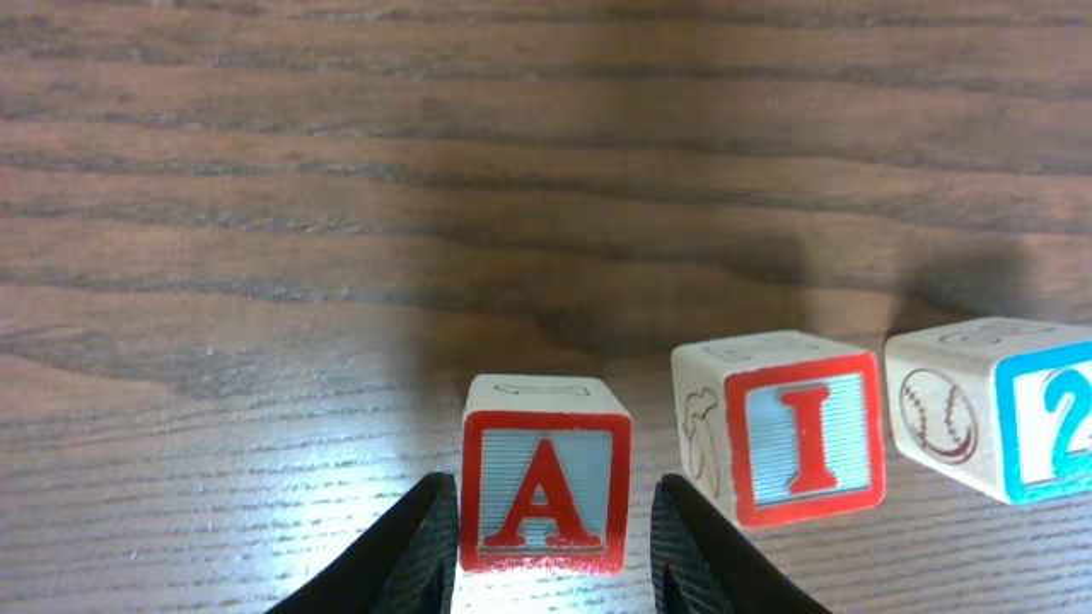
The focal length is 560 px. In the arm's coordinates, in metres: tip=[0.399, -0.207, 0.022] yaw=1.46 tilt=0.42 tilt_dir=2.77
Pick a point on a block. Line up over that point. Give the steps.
Block: pixel (548, 425)
Going straight down, the gripper lands at: (544, 503)
Gap right in the picture ≈ 0.000 m
Gap up in the picture ≈ 0.015 m
Picture right, in the arm's axes = (cos(yaw), sin(yaw)) = (cos(1.46), sin(1.46)) = (0.111, 0.994)
Picture up, in the arm's axes = (-sin(yaw), cos(yaw)) = (-0.994, 0.111)
Move = gap right · picture right + gap up · picture up = 0.000 · (0.111, 0.994) + 0.015 · (-0.994, 0.111) = (-0.015, 0.002) m
New position = tip + move = (0.399, -0.207) + (-0.015, 0.002) = (0.384, -0.205) m
Distance to move = √((-0.015)² + 0.002²) = 0.015 m
Lined up before moving (within 0.02 m)? 0.015 < 0.02, so yes
